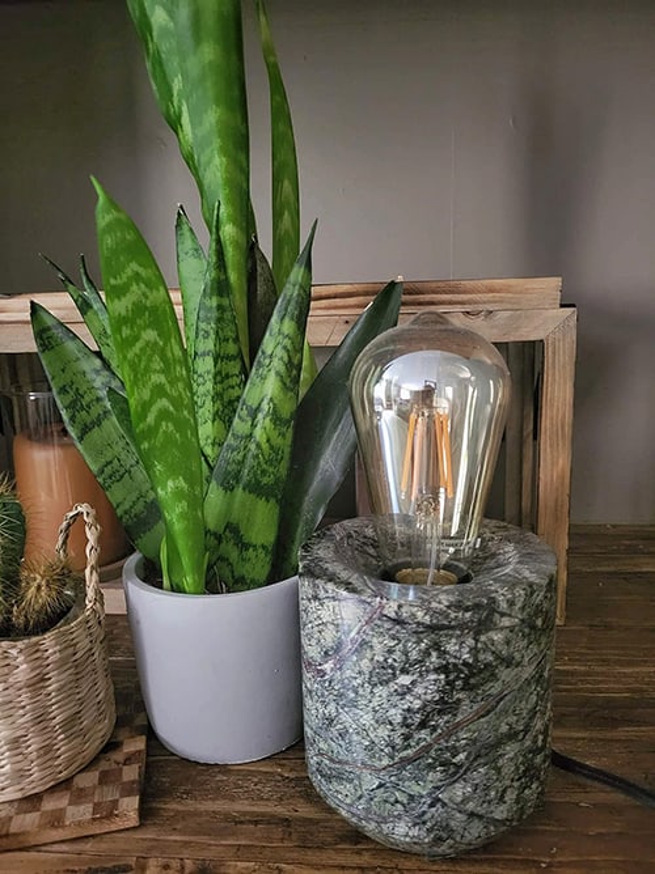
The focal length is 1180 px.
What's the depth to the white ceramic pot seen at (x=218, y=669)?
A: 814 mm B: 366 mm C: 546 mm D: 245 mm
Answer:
C
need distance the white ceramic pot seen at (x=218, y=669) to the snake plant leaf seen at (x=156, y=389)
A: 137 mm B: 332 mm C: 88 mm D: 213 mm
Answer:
A
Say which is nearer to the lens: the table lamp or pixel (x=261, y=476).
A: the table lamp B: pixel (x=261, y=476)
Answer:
A
